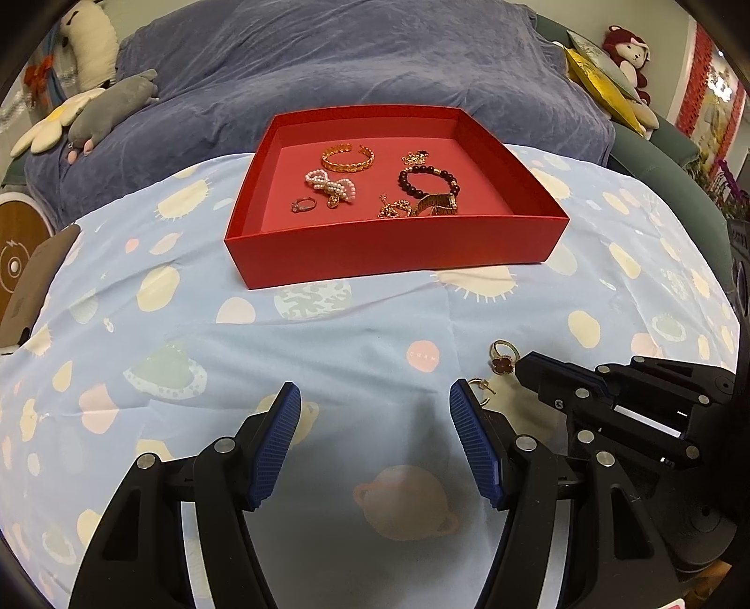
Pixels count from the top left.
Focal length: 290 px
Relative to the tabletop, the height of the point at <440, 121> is three centimetres.
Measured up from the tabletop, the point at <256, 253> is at three centimetres.
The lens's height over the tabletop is fifteen centimetres.
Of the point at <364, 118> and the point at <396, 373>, the point at <364, 118> is higher.
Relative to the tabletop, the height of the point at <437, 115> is four centimetres.
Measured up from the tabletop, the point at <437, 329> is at zero centimetres.
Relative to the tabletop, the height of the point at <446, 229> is four centimetres.
